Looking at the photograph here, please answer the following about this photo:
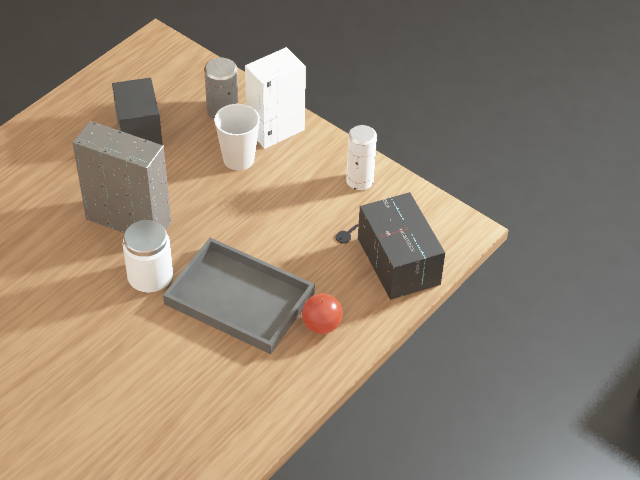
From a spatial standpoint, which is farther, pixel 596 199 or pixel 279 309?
pixel 596 199

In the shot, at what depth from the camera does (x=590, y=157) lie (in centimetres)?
393.2

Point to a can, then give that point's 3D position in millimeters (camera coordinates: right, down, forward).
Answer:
[220,85], at (-197, -306, 2607)

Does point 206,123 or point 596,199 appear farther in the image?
point 596,199

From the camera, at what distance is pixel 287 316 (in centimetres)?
233.4

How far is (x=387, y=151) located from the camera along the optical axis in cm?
393.2

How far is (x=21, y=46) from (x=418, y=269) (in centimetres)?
226.8

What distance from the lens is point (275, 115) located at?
101.98 inches

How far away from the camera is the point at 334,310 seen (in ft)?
7.562

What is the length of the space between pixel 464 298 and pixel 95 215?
1.377 metres

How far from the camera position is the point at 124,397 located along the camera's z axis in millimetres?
2249

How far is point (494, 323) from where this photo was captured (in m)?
3.521

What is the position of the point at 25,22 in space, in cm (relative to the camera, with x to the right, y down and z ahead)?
(-95.9, -70.8, 428.2)

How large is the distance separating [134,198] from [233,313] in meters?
0.278

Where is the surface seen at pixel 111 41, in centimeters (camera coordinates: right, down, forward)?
(-67.1, -63.9, 422.9)

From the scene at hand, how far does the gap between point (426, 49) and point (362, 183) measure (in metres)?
1.775

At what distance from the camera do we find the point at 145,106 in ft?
8.438

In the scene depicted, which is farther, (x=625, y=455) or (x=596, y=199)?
(x=596, y=199)
